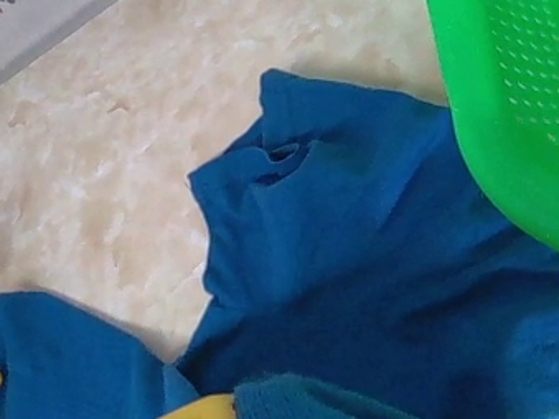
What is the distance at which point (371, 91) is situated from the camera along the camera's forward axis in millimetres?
348

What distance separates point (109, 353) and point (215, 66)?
0.21 metres

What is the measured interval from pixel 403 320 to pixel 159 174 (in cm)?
22.2

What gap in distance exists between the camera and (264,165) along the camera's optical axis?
15.05 inches

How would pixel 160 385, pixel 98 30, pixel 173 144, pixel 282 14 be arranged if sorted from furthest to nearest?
pixel 98 30, pixel 173 144, pixel 282 14, pixel 160 385

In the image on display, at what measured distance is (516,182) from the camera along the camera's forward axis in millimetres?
208

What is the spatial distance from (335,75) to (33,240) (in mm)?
301

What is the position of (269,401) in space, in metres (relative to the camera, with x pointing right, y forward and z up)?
(-0.001, 0.087, -0.026)

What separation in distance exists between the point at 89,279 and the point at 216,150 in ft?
0.46

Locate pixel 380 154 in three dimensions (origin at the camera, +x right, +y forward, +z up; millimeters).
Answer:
(50, 331, 28)

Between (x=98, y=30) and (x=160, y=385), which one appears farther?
(x=98, y=30)

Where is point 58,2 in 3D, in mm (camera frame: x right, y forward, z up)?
(-218, 616, 204)

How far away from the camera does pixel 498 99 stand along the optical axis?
222 millimetres

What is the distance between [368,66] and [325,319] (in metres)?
0.15

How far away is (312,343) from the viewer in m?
0.34

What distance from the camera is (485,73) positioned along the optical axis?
0.23m

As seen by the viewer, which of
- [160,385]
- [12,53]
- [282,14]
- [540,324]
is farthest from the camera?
[12,53]

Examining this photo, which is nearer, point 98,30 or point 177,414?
point 177,414

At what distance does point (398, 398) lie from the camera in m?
0.30

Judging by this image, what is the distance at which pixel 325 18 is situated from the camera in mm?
406

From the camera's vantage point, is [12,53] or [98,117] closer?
[98,117]

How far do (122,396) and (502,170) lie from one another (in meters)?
0.29

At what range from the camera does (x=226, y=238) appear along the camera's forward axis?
39.4 cm
